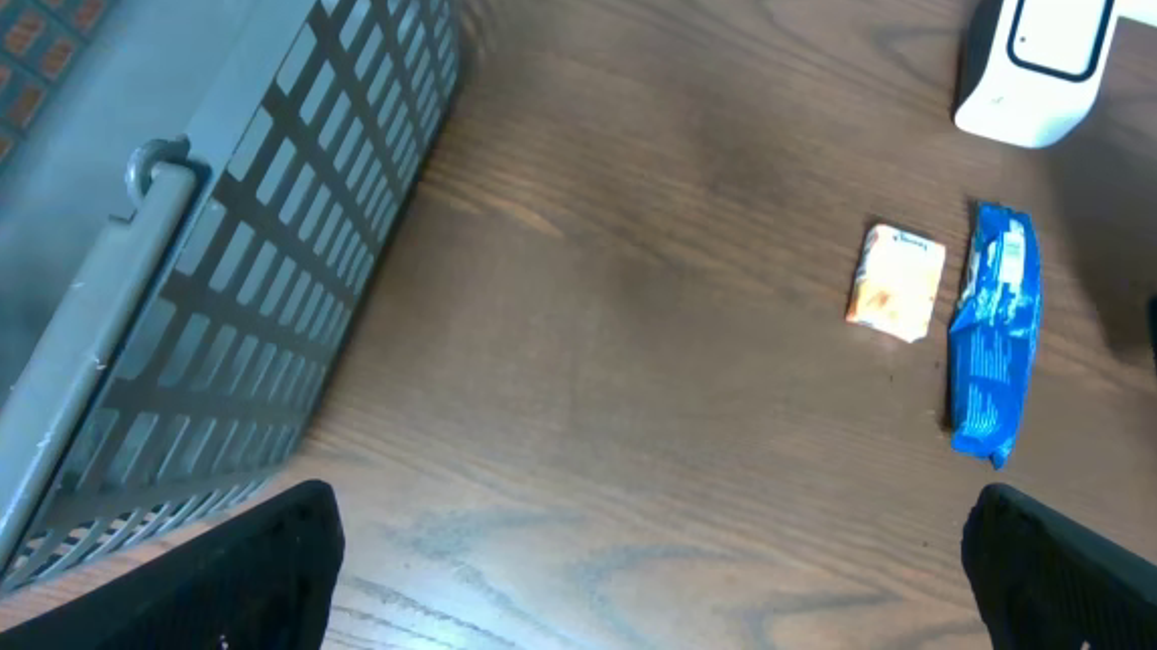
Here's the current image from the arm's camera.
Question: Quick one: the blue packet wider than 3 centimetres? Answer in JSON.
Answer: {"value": true}

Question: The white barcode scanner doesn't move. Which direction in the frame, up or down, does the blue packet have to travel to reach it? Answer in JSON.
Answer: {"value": "up"}

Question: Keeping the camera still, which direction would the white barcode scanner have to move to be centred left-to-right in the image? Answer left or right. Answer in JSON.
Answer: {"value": "left"}

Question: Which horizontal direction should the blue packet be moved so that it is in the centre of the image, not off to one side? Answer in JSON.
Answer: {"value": "left"}

